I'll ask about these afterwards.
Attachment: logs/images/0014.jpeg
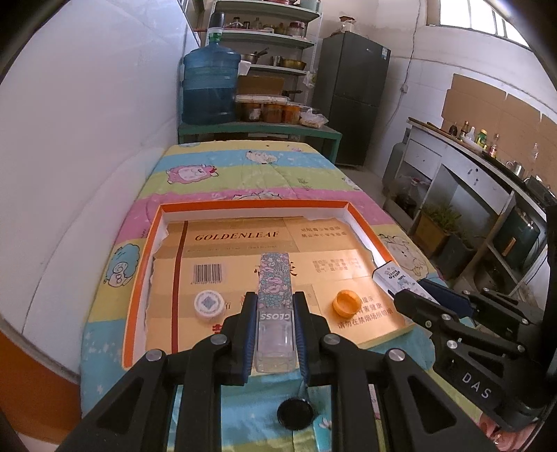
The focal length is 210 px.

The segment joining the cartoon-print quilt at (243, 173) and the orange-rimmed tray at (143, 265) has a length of 315 millimeters.
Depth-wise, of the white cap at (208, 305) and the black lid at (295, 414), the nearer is the black lid.
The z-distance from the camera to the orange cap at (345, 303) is 219 millimeters.
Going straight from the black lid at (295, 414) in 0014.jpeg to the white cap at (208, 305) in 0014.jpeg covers 124 millimeters.
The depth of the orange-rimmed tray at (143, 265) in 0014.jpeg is 195 millimeters.
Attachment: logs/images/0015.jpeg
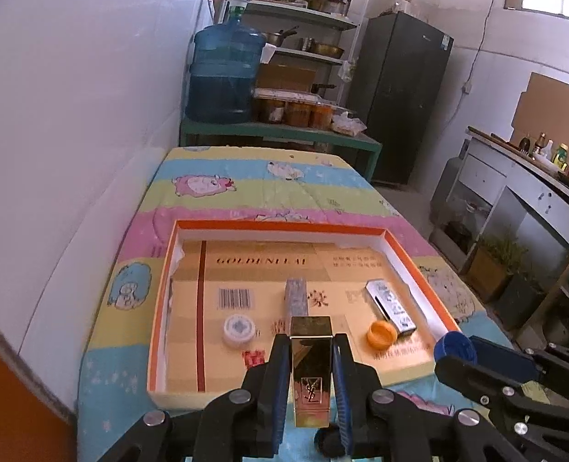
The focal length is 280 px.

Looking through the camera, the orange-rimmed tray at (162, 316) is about 229 millimeters away.
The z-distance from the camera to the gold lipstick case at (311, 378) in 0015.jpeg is 113 millimeters.
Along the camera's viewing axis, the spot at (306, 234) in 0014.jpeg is 306 millimeters out.
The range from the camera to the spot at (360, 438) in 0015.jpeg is 57 millimeters.
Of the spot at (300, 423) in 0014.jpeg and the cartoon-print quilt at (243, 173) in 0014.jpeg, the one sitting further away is the cartoon-print quilt at (243, 173) in 0014.jpeg.
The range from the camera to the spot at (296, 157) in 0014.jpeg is 582 millimeters.
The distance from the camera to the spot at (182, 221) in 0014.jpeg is 295 millimeters.
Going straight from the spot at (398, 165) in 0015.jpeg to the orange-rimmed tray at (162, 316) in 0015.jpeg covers 2342 millimeters.
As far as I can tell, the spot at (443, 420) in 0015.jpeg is 58 millimeters from the camera.
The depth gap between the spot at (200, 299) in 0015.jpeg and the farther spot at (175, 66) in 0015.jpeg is 378 millimeters.
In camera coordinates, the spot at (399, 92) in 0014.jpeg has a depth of 1507 millimeters.
